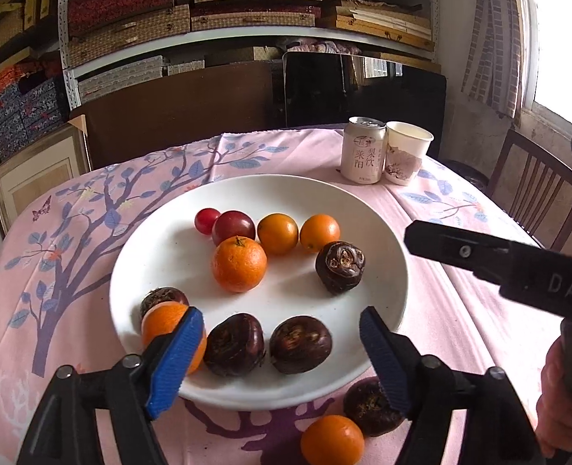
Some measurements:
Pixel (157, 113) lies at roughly 86.1 cm from the camera.
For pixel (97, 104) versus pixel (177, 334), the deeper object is pixel (97, 104).
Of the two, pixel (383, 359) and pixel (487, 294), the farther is pixel (487, 294).
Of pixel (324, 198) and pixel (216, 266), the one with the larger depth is pixel (324, 198).
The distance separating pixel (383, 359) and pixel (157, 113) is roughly 109.9 cm.
